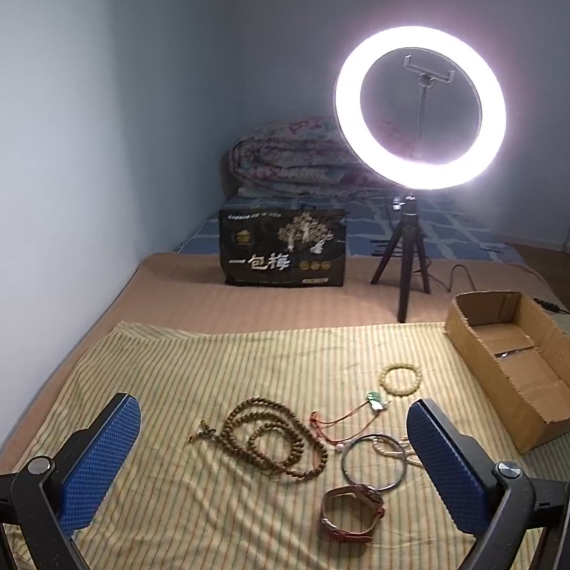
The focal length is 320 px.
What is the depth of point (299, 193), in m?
1.24
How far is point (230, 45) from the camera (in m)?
1.13
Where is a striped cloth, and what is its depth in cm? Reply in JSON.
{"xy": [188, 523], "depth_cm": 25.4}
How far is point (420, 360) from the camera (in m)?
0.42
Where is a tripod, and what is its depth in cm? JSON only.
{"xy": [407, 230], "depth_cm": 48.9}
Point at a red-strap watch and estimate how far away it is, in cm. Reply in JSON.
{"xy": [366, 495], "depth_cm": 25.3}
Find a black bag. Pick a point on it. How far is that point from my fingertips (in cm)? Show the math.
Where the fingertips would meet: pixel (268, 390), depth ≈ 13.1 cm
Black bag: pixel (267, 246), depth ≈ 59.3 cm
Forward = object depth − fingertip depth = 59.3 − 13.1 = 46.2 cm
Right of the fingertips ≈ -0.4 cm
Down from the fingertips ≈ -14.5 cm
Distance = √(forward² + right² + down²) = √(46.2² + (-0.4)² + (-14.5)²) = 48.4 cm
